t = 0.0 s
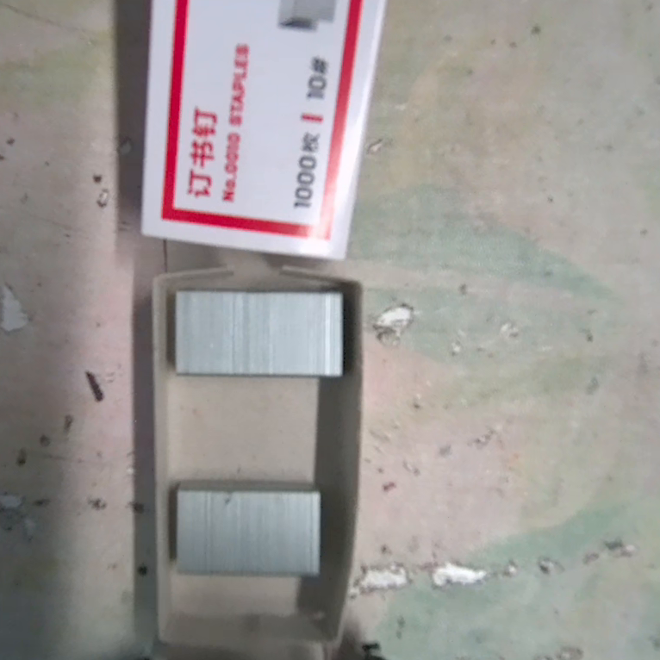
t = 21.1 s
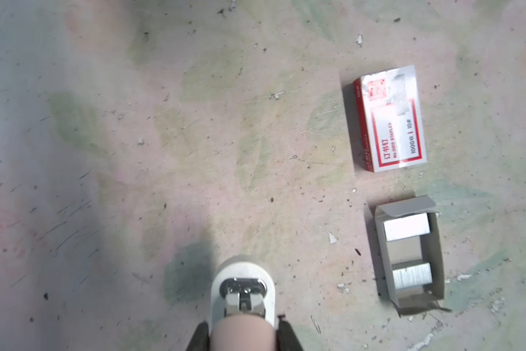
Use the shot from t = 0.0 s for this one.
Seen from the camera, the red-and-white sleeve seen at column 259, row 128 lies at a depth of 0.08 metres.
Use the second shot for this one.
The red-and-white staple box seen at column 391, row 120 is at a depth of 0.15 metres.
